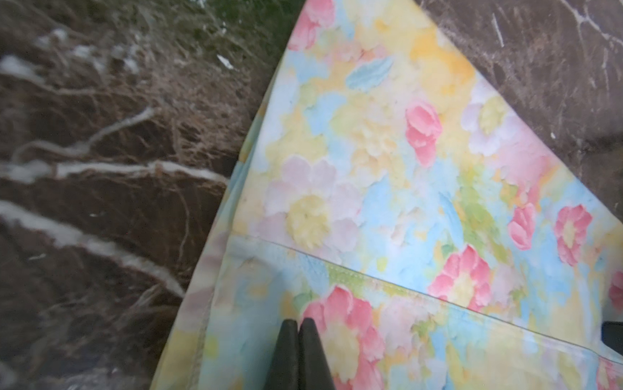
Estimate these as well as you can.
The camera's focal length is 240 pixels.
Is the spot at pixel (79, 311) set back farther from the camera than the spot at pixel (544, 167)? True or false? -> false
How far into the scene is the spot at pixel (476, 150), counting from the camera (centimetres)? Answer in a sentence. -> The depth is 14.8 centimetres.
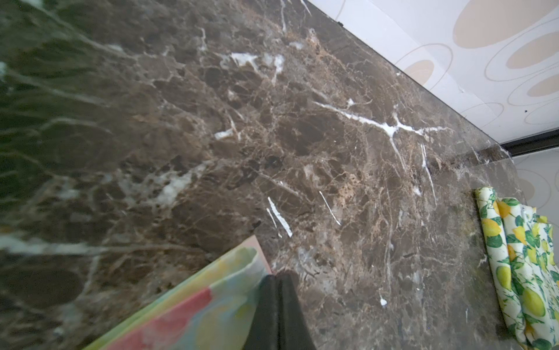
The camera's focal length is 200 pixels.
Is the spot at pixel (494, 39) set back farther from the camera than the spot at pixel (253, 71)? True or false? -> true
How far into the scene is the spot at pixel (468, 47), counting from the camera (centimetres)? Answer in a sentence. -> The depth is 27.6 centimetres.
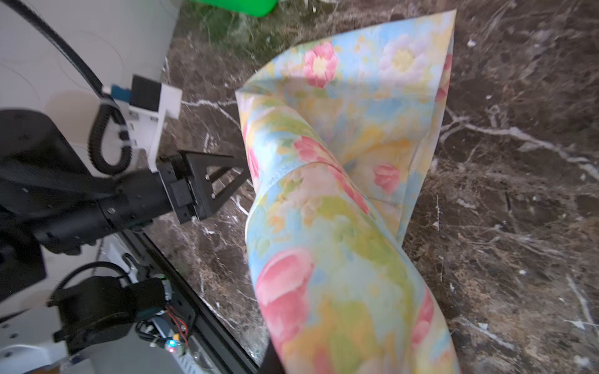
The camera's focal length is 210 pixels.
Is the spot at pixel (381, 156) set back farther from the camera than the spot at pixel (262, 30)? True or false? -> false
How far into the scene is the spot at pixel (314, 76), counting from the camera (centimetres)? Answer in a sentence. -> The depth is 27.8 centimetres.
